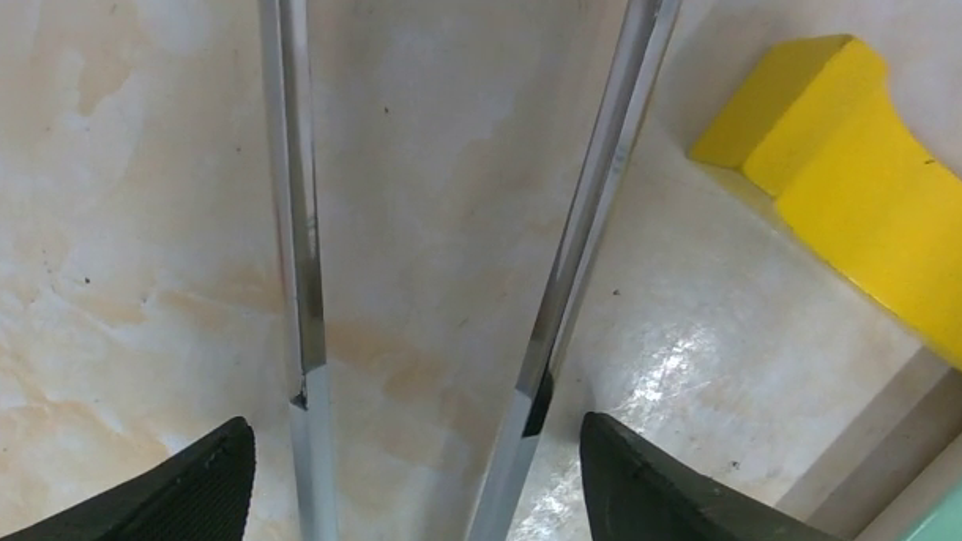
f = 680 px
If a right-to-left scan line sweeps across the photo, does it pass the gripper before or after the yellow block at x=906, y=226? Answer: after
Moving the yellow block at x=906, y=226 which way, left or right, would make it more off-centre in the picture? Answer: right
